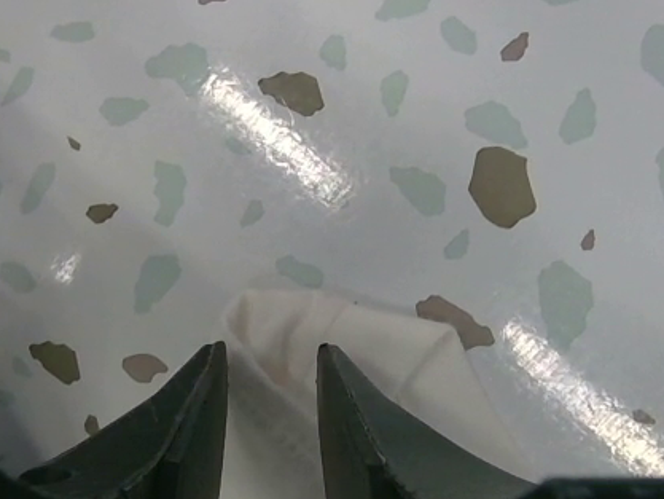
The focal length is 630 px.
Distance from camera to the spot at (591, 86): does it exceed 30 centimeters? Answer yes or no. no
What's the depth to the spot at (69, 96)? ~18.8 centimeters
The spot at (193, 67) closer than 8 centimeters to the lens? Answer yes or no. no
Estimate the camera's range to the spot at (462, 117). ~16.9 centimeters
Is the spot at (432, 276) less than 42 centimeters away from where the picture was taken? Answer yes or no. yes
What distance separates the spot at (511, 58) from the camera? ~16.8 centimeters
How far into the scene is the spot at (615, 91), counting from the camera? ~16.3 centimeters
